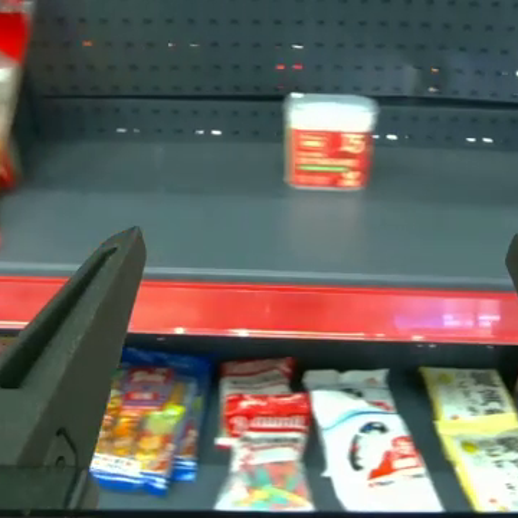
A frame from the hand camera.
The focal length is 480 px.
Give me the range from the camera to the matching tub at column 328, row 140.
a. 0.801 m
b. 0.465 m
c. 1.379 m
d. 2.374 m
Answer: b. 0.465 m
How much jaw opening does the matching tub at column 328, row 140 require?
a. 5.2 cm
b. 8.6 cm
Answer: b. 8.6 cm
